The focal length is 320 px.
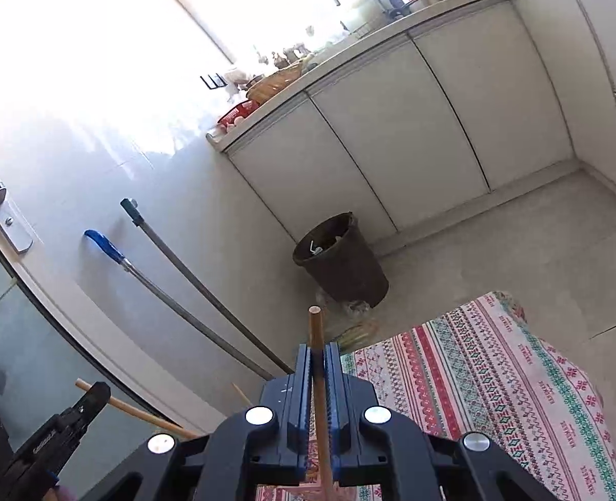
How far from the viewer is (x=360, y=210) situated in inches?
47.52

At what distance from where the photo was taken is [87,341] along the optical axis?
42.5cm

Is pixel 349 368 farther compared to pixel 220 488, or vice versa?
pixel 349 368

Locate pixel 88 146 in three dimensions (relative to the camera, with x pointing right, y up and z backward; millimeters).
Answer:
(-600, 297, -679)

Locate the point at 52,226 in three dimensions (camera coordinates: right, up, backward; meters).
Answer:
(-0.569, 0.067, -0.531)

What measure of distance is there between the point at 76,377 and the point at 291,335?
2.499ft

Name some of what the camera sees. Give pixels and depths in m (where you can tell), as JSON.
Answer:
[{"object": "patterned tablecloth", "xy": [478, 400], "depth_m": 0.353}, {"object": "pink holder", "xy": [319, 495]}]

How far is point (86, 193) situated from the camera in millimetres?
641

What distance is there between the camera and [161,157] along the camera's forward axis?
90.9 cm

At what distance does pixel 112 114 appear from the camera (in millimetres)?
786

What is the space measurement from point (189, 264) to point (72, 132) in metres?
0.528

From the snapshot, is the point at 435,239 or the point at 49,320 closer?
the point at 49,320

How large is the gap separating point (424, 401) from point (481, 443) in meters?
0.417

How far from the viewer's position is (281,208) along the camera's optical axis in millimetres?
1280

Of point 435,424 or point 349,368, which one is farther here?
point 349,368

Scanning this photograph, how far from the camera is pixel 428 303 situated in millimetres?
953

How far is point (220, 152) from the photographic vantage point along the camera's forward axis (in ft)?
3.861

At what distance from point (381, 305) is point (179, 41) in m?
1.570
